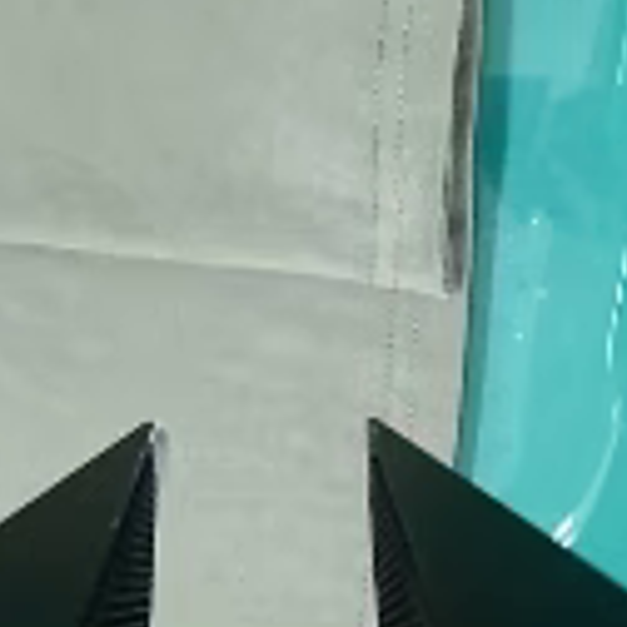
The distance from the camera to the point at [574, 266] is 288 mm.
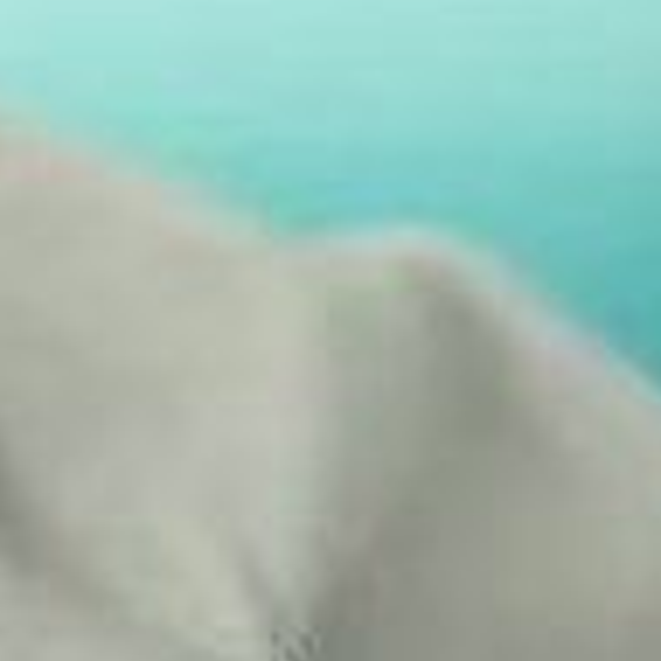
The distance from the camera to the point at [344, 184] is 514 mm.
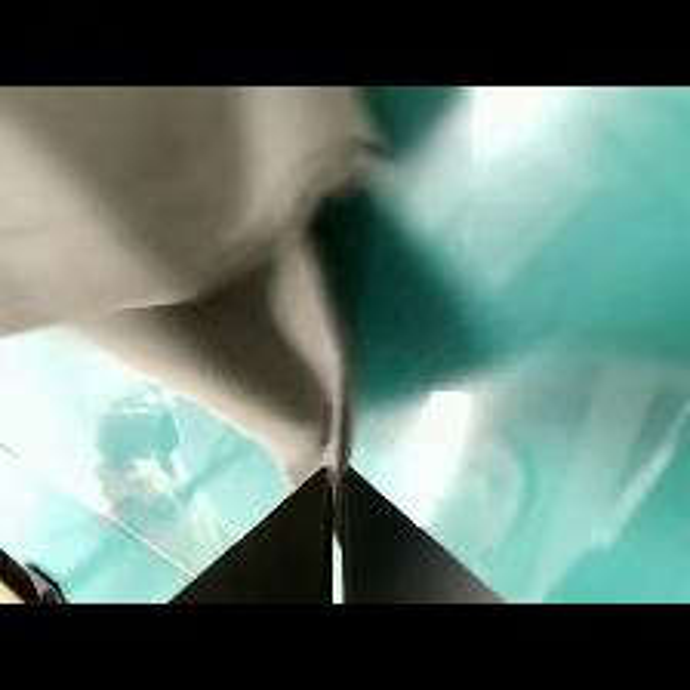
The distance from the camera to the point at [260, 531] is 129 mm.
